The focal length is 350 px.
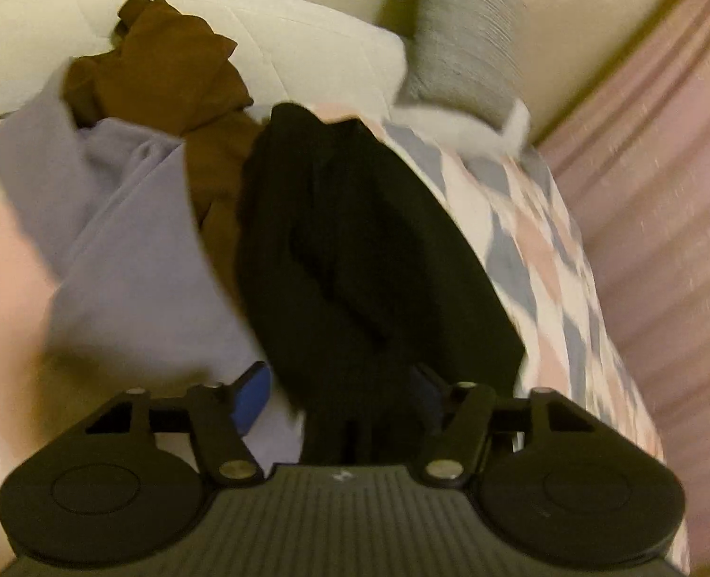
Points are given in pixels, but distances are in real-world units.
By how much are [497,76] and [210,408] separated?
0.668 metres

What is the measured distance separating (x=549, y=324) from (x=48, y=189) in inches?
22.47

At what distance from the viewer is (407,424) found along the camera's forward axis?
0.701ft

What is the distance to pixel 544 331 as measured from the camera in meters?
0.452

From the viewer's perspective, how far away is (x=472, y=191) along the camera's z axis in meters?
0.478

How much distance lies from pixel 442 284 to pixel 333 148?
0.457ft

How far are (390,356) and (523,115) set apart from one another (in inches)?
33.32

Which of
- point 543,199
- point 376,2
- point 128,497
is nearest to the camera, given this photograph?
point 128,497

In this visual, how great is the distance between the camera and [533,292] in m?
0.468

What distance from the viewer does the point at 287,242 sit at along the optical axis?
240mm

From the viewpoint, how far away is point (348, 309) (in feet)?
0.784

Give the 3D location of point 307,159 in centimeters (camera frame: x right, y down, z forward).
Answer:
(-3.6, -10.1, 26.3)

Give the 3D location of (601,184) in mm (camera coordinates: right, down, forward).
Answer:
(1044, -434, 1182)

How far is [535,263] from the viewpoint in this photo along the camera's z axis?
504 millimetres

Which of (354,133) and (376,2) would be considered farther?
(376,2)

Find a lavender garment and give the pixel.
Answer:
(127, 228)

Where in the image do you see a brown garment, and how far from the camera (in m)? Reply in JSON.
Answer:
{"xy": [160, 71], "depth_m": 0.204}

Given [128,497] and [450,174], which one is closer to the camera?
[128,497]

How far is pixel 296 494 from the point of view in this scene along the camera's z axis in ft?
0.177
